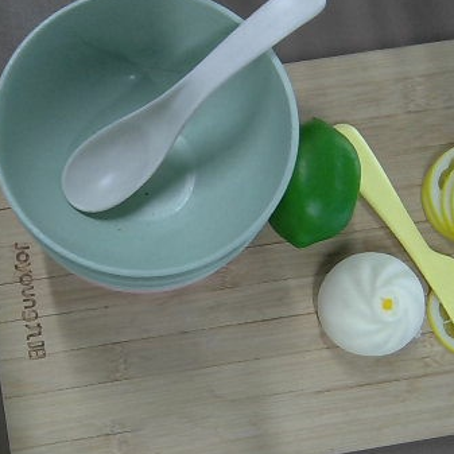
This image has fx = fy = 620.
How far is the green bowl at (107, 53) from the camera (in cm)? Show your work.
Real span ≈ 13.5 cm
Opposite edges: (40, 24), (246, 245)
Span in the image = √((246 - 40)² + (245 - 24)²) = 302 px
Depth = focal length × real span / span in the image = 620 × 13.5 / 302 = 27.7 cm
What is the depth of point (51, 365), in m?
0.37
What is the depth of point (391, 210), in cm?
37.2
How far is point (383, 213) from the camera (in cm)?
37.1
